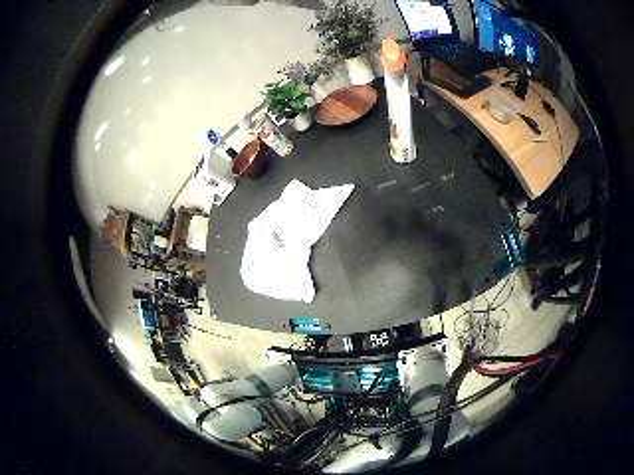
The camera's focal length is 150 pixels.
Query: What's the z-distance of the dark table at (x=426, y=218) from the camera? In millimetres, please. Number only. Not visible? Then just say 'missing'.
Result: 298
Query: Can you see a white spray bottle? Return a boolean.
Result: True
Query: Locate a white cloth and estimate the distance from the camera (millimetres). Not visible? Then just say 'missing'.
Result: (x=294, y=234), 360 millimetres
